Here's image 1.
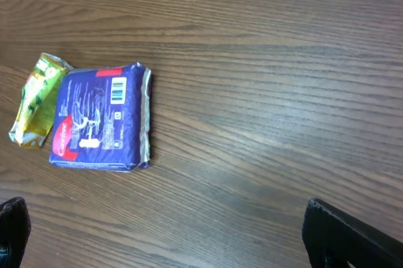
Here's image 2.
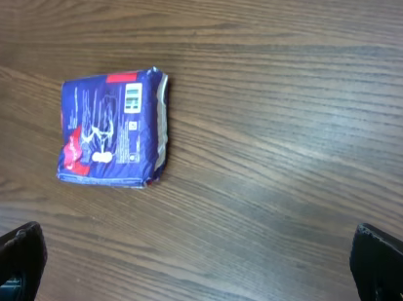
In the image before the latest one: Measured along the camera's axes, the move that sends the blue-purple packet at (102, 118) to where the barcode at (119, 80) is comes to 2.1 cm right, 4.5 cm up and 0.1 cm forward.
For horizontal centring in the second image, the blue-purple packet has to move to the right.
